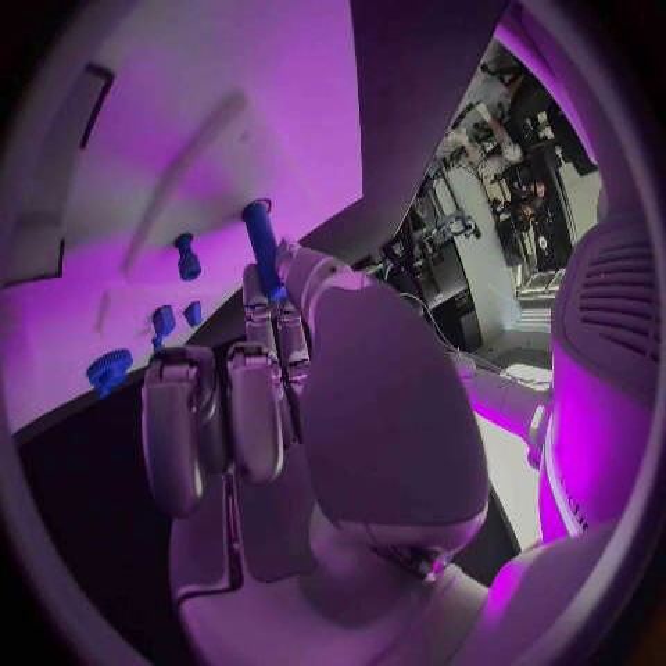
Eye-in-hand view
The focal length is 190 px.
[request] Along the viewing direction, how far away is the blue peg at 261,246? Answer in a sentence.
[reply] I'd say 111 millimeters.
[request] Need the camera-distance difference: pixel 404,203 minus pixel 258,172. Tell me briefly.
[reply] 204 millimeters farther.
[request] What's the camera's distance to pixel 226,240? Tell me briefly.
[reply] Somewhere near 121 millimeters.
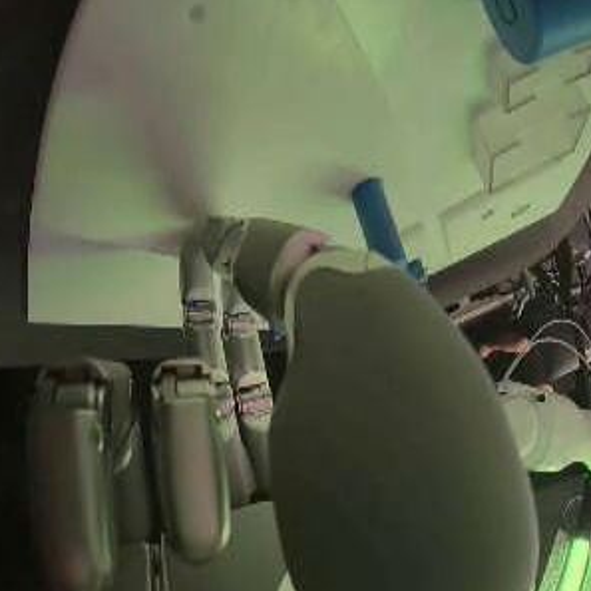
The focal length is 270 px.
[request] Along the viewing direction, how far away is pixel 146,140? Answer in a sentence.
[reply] I'd say 82 millimeters.
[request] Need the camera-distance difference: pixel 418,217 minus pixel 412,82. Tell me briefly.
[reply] 97 millimeters farther.
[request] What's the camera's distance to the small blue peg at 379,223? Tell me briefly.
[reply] Somewhere near 117 millimeters.
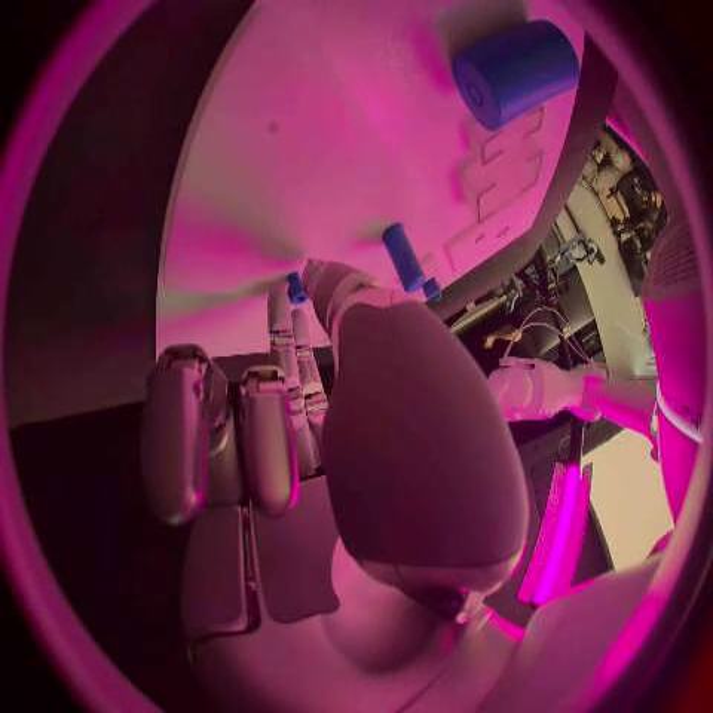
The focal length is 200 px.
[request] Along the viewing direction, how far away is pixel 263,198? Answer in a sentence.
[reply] I'd say 80 millimeters.
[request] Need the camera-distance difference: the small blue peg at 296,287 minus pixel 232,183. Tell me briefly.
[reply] 57 millimeters farther.
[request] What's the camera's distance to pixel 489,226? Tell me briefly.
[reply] Somewhere near 175 millimeters.
